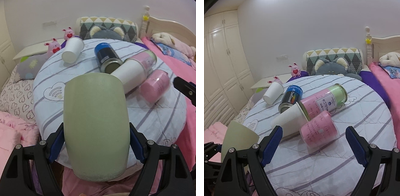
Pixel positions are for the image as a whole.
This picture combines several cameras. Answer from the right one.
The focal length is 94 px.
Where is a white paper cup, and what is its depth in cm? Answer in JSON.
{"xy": [289, 120], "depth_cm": 20.9}
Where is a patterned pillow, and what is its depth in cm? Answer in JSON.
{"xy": [335, 53], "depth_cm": 98.1}
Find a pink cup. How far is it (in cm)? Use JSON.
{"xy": [320, 130], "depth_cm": 17.2}
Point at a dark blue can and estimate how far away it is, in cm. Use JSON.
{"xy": [291, 98], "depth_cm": 27.8}
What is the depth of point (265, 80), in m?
1.51
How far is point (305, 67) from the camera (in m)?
1.14
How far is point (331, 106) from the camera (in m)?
0.25
